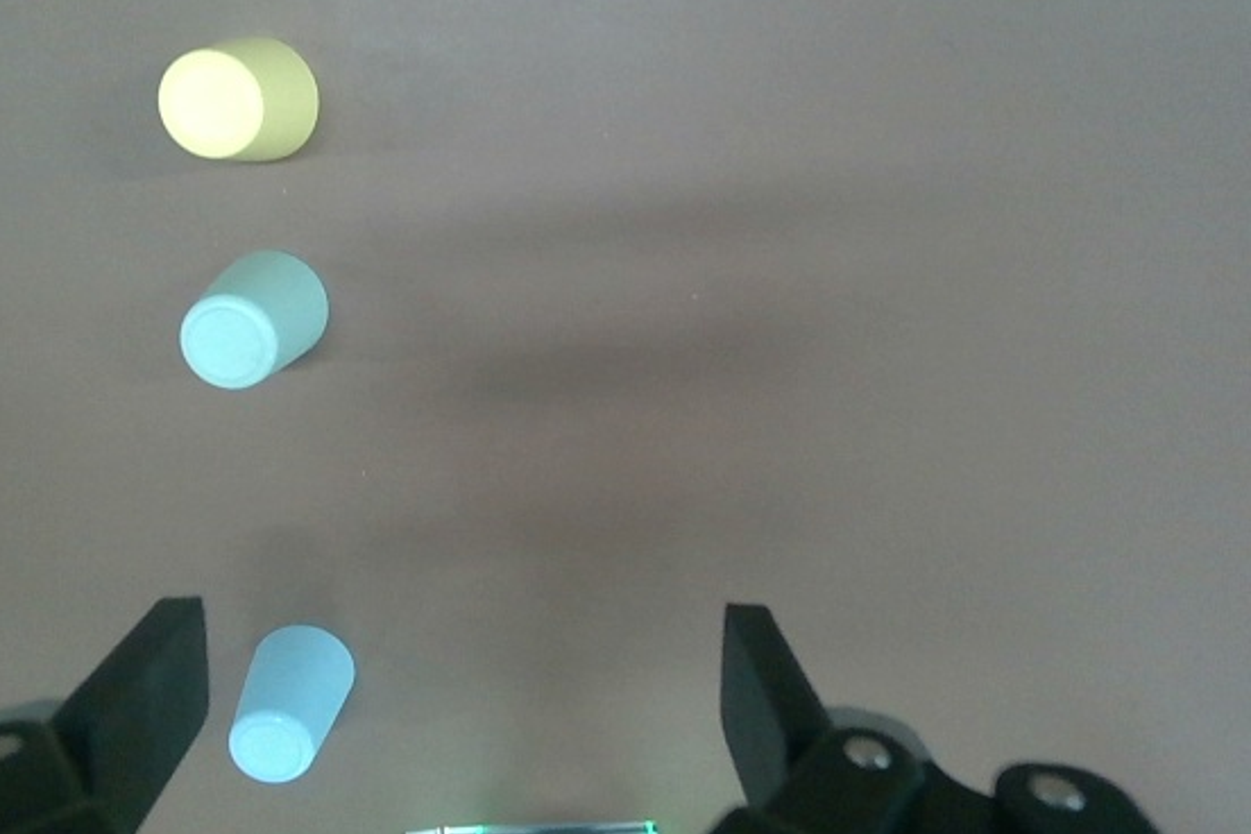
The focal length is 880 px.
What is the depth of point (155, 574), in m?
0.63
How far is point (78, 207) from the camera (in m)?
0.56
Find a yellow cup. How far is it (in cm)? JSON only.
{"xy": [236, 98], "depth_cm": 46.2}
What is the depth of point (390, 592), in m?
0.63
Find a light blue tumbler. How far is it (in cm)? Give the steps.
Position in the image: (302, 674)
Opposite edges: (250, 776), (323, 630)
Size in pixels = sqrt((323 - 250)**2 + (776 - 630)**2) = 163 px
Physical size ~ 10.7 cm
Distance from the camera = focal length * physical size / size in pixels = 880 * 10.7 / 163 = 57.8 cm
